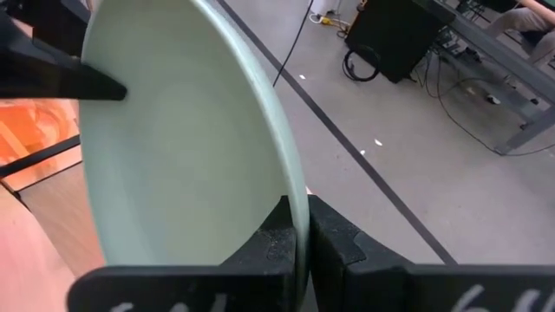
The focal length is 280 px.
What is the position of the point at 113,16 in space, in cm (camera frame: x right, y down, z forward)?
(-8.6, -7.5, 14.7)

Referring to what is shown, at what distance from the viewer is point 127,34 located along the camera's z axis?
0.153 meters

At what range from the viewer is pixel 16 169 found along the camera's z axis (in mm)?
230

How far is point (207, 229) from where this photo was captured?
6.22 inches

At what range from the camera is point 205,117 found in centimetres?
14.6

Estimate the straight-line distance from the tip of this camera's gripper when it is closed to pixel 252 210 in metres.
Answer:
0.031

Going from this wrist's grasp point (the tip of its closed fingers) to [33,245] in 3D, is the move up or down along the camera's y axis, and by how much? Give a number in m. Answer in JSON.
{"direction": "down", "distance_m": 0.091}

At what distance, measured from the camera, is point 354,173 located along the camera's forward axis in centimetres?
175.2

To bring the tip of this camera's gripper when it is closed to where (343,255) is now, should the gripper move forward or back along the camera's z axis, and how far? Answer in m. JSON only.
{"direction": "back", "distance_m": 0.045}

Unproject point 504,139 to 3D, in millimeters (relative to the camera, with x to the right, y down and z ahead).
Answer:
(2030, -162, 2477)

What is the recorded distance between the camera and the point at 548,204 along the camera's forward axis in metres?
2.129

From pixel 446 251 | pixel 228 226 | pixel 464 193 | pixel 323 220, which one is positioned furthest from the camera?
pixel 464 193

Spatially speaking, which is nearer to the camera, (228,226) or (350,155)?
(228,226)

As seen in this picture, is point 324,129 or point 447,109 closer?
point 324,129

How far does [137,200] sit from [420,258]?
1.703m

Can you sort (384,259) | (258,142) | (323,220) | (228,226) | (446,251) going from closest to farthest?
1. (384,259)
2. (323,220)
3. (258,142)
4. (228,226)
5. (446,251)

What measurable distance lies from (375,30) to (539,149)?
6.091ft

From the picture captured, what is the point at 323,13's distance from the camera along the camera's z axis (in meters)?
2.724

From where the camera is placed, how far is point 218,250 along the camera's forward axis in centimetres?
15.2

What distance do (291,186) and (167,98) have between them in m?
0.113

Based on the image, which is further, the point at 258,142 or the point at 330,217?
the point at 258,142

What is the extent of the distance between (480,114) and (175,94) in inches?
123.92

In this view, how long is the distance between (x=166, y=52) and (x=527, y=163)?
10.211 feet

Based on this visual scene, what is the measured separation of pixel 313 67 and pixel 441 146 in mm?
1176

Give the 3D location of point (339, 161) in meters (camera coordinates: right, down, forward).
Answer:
(0.400, 0.027, 1.772)

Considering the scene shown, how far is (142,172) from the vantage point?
0.614 feet

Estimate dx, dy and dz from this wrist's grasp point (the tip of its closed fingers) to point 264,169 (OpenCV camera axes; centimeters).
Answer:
(-1.5, -1.3, 1.0)
